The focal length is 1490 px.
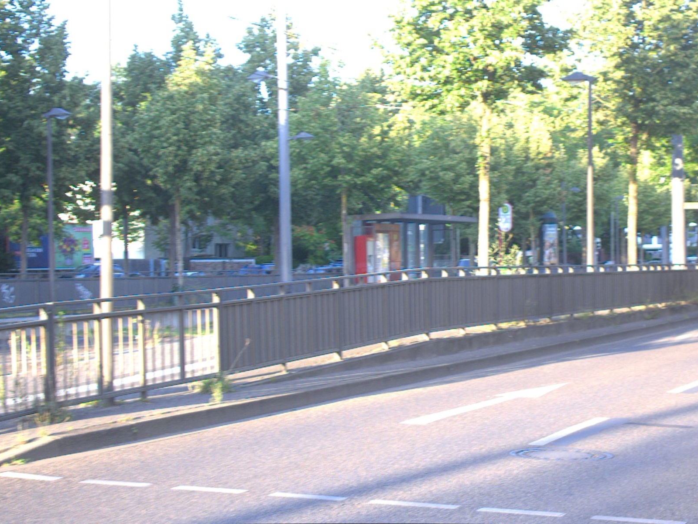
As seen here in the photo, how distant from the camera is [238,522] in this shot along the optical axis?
28.8 ft

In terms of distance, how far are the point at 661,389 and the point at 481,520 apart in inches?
359

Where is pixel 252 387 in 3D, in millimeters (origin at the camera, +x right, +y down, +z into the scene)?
(-981, 1267, 15181)

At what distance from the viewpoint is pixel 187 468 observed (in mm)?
10983

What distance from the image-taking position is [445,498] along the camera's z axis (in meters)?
9.68

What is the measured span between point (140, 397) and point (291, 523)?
4.86 meters

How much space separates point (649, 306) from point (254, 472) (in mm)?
21302

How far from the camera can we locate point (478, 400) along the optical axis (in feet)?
52.3

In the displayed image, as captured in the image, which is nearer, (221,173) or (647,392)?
(647,392)

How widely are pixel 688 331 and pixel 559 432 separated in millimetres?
18168

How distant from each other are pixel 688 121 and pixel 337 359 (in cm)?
1632

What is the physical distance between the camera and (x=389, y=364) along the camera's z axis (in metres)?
18.1

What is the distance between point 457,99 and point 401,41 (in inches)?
52.2

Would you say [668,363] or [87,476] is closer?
[87,476]

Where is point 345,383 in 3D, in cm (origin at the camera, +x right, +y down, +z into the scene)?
(-4, 131, 1623)

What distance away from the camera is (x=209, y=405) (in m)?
13.7

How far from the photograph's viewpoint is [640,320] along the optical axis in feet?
96.9

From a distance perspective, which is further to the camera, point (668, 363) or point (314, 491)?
point (668, 363)

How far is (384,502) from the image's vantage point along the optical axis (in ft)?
31.0

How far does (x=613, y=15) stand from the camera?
32335mm

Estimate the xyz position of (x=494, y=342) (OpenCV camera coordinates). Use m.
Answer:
(2.10, 1.15, 21.61)

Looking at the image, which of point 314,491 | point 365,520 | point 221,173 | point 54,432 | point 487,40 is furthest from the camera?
point 221,173

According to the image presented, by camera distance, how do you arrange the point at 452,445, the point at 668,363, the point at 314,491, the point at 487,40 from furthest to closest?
1. the point at 487,40
2. the point at 668,363
3. the point at 452,445
4. the point at 314,491
